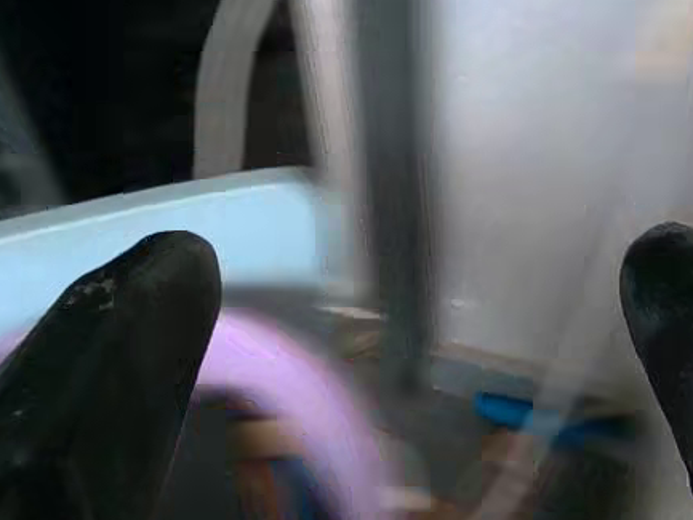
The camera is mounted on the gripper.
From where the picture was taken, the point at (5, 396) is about 0.06 metres away.
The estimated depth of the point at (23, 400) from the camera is 0.06 metres.
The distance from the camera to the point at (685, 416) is 0.08 metres.
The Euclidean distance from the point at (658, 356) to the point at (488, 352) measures 0.75 metres.
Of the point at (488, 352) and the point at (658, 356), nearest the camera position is the point at (658, 356).
